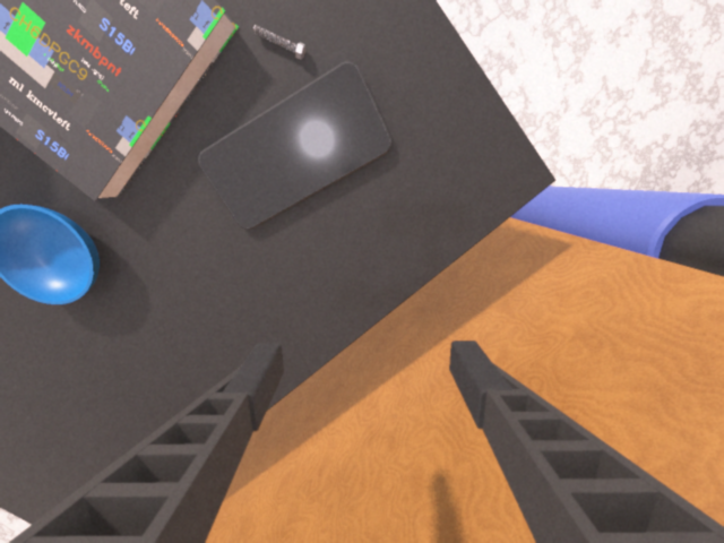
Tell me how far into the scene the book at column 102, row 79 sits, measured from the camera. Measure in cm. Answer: Approx. 21.8cm
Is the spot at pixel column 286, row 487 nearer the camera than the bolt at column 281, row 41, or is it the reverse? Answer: The bolt at column 281, row 41
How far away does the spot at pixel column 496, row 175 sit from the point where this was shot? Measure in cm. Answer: Approx. 26.2cm
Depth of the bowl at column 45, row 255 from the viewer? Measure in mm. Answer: Approx. 282mm
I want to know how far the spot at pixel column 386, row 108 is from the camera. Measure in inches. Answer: Approx. 9.6in
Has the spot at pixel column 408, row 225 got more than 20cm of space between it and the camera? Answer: Yes
